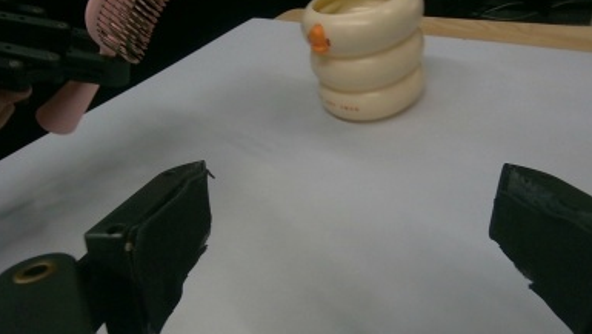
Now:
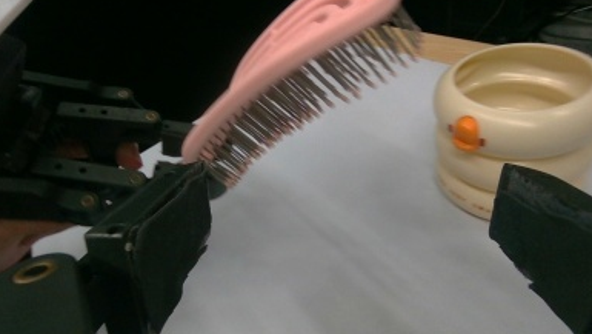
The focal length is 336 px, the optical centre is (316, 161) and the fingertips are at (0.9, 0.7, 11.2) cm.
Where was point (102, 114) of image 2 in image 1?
[20, 19]
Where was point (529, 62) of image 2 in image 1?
out of view
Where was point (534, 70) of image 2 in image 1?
out of view
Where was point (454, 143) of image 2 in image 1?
[313, 50]
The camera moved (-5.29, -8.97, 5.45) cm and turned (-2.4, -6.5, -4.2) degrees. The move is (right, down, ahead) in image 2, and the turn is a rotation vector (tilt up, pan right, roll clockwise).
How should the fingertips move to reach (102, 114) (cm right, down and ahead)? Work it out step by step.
In image 1: (20, 19)
Lens distortion: small
Corrected for the turn = (20, 19) rotated by (2.4, 6.5, 4.2) degrees = (88, -4)
Disparity in y = -4 − 114 = -118 px
Pixels from centre = -4 − 161 = -165 px
Depth = (focal length × move down − pixels from centre × move ahead) ÷ disparity = (336 × (-8.97) − (-165) × 5.45) ÷ (-118) = (-3013.92 − (-899.25)) ÷ (-118) = -2114.67 ÷ (-118) = 17.9 cm
Right of the camera = (x − centre x) × depth ÷ focal length = (102 − 316) × 17.9 ÷ 336 = -11.4 cm
Down from the camera = (y − centre y) × depth ÷ focal length = (114 − 161) × 17.9 ÷ 336 = -2.5 cm
From the fingertips = (right, down, depth) − fingertips = (-11.4, -2.5, 17.9) − (0.9, 0.7, 11.2) = (-12.3, -3.2, 6.7) cm
Between the fingers? no
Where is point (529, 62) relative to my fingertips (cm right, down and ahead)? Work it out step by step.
In image 1: out of view, so can't triangulate
Estimated depth ≈ 23.3 cm
Right of the camera ≈ 15.0 cm
Down from the camera ≈ -6.9 cm
From the fingertips = (right, down, depth) − fingertips = (15.0, -6.9, 23.3) − (0.9, 0.7, 11.2) = (14.1, -7.6, 12.1) cm
Between the fingers? no
